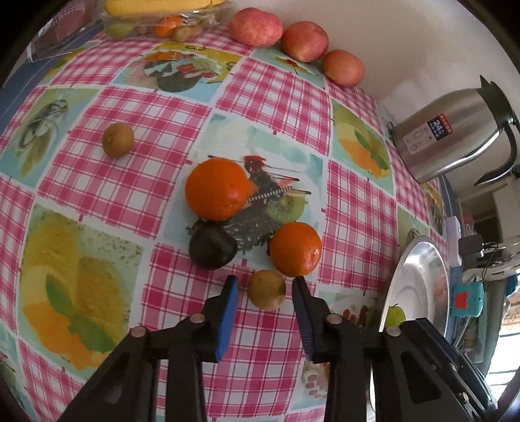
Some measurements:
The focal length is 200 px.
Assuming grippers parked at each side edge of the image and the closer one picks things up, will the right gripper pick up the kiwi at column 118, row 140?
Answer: no
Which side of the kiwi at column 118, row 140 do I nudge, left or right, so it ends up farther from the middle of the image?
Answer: right
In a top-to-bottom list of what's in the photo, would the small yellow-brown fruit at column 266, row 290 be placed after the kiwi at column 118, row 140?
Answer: yes
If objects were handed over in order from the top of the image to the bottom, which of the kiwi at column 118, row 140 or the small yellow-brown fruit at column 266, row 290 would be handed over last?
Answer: the small yellow-brown fruit
